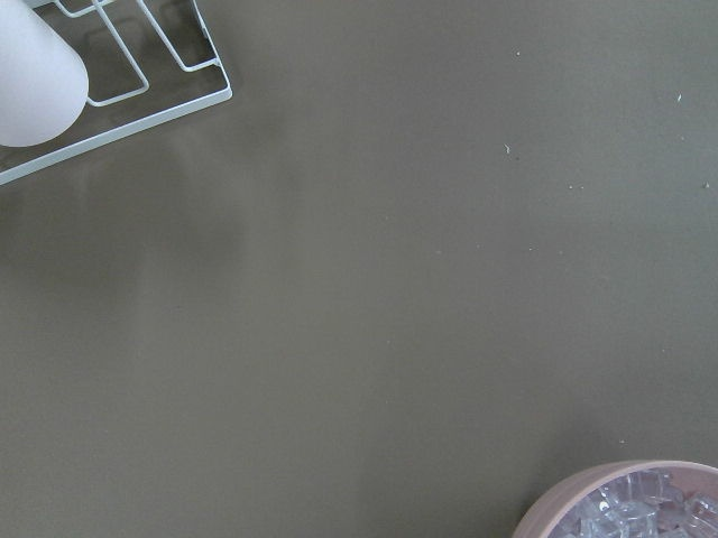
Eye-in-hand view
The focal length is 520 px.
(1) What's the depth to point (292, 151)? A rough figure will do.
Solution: 41 cm or so.
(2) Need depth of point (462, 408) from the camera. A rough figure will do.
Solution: Looks like 39 cm.
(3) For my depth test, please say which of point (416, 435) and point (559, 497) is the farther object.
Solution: Point (416, 435) is deeper.
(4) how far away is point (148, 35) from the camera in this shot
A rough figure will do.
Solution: Roughly 41 cm.
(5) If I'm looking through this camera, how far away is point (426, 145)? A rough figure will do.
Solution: About 42 cm from the camera.
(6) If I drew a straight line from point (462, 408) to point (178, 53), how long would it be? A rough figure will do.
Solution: approx 35 cm
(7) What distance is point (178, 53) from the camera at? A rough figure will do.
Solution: Around 41 cm.
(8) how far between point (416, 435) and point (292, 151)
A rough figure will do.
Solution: Close to 23 cm.
